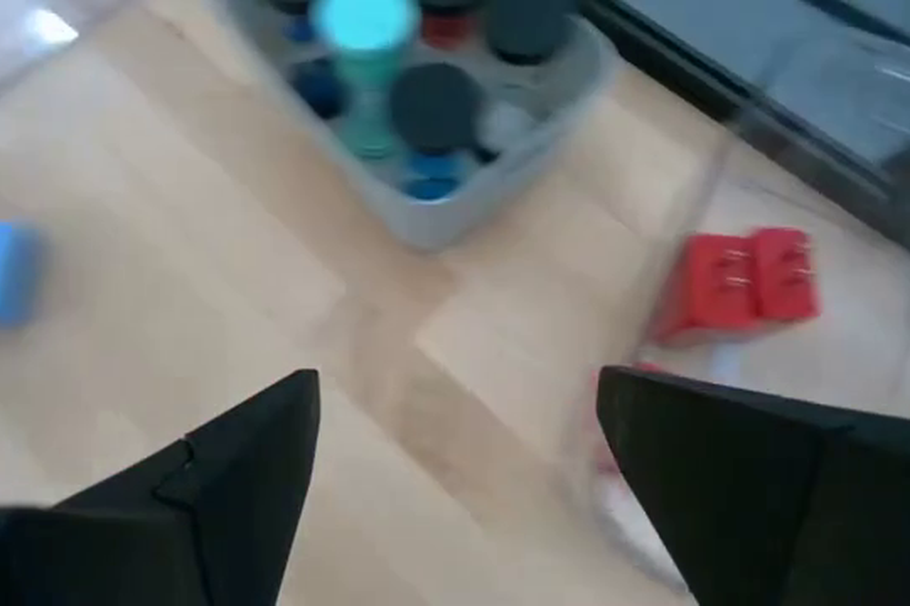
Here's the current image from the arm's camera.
The TCP must translate sideways to align with the red blocks at x=745, y=283, by 6 in right.
Looking down the gripper's axis, the fingertips are behind the red blocks at x=745, y=283 by 6 in.
